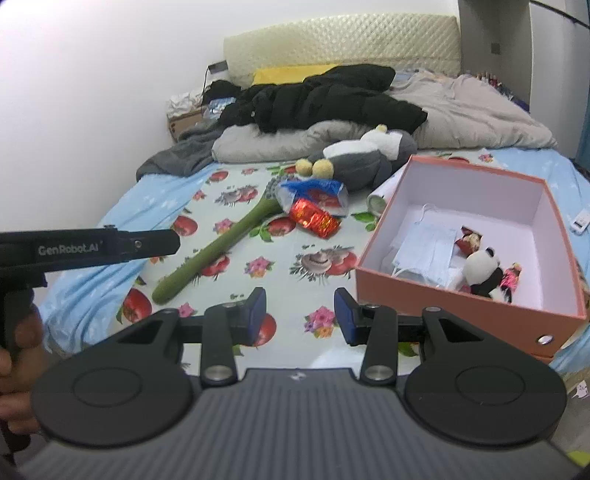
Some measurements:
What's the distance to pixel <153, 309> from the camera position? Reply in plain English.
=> The camera is separated from pixel <153, 309> by 0.463 meters.
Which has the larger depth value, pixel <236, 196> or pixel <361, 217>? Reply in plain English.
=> Out of pixel <236, 196> and pixel <361, 217>, the one further from the camera is pixel <236, 196>.
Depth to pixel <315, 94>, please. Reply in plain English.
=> Looking through the camera, pixel <315, 94> is about 0.855 meters away.
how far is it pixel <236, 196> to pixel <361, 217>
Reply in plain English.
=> The distance separating pixel <236, 196> and pixel <361, 217> is roughly 0.354 meters.
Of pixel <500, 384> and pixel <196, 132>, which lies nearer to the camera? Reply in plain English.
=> Looking at pixel <500, 384> and pixel <196, 132>, what sits nearer the lens is pixel <500, 384>.
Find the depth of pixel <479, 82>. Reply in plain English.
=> The photo places pixel <479, 82> at a depth of 1.044 meters.
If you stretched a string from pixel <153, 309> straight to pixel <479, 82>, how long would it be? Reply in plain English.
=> In the real scene, pixel <153, 309> and pixel <479, 82> are separated by 1.634 meters, point to point.
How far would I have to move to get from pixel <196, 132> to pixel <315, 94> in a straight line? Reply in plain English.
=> Straight-line distance, pixel <196, 132> to pixel <315, 94>: 0.640 meters.
